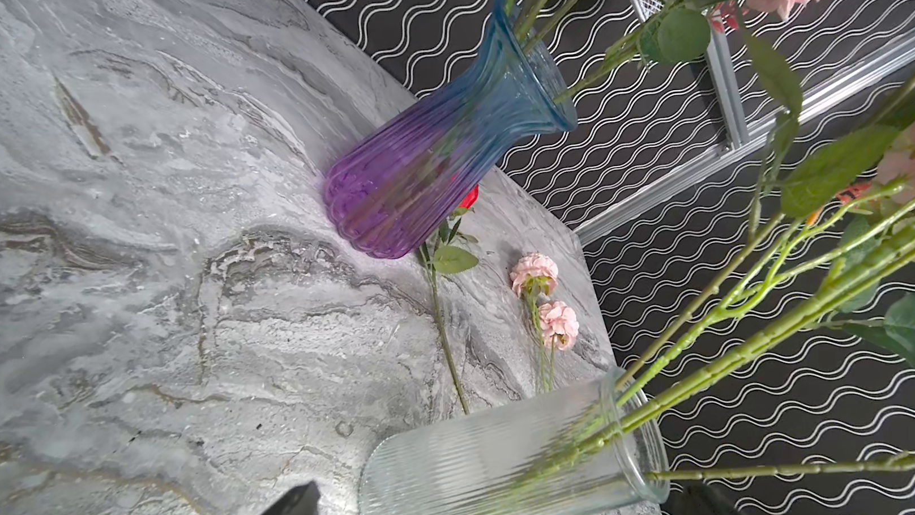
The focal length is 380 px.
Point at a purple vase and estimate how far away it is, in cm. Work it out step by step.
Position in the image: (400, 182)
Endpoints: (354, 247), (547, 51)
Apparent size = sqrt((547 - 354)^2 + (247 - 51)^2) = 275 px
True size ≈ 22.7 cm
Depth = focal length * true size / apparent size = 380 * 22.7 / 275 = 31.4 cm
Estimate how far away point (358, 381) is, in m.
0.311
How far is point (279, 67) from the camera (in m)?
0.376
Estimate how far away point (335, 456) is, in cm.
27.3
